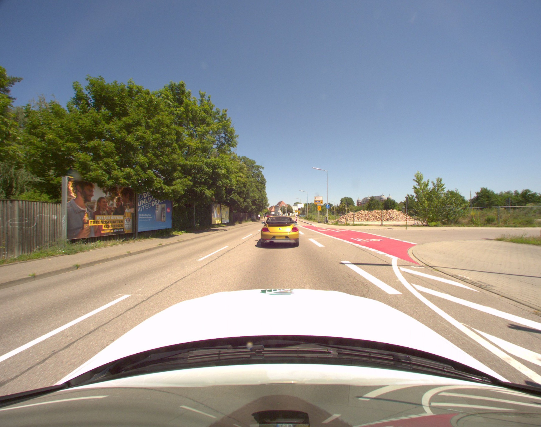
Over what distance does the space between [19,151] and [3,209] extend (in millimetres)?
2019

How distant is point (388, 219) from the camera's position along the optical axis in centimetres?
3953

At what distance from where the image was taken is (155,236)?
1393 centimetres

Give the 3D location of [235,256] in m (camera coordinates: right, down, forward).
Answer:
(-1.47, 1.64, 7.64)

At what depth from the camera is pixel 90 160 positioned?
8737 mm

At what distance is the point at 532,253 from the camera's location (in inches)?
281

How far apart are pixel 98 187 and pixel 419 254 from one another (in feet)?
46.5

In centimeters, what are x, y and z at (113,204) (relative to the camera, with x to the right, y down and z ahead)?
(-838, -38, 1057)

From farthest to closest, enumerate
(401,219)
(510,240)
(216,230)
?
(401,219)
(216,230)
(510,240)

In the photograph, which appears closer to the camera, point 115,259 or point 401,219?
point 115,259

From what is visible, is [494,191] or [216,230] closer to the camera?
[216,230]

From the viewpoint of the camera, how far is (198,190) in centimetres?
1557

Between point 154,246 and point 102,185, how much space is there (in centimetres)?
365

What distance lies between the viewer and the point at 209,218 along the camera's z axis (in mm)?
23295

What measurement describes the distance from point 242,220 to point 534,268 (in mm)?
37644

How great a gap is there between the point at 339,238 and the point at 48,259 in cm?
1358

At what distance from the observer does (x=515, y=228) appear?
18719mm

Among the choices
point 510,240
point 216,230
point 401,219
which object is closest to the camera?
point 510,240

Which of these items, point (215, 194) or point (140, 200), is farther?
point (215, 194)

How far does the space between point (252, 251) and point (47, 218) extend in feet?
26.2

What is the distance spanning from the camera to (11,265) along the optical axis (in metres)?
6.21

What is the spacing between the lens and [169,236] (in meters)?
14.7

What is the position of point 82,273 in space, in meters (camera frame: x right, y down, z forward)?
(-5.72, 1.80, 6.04)
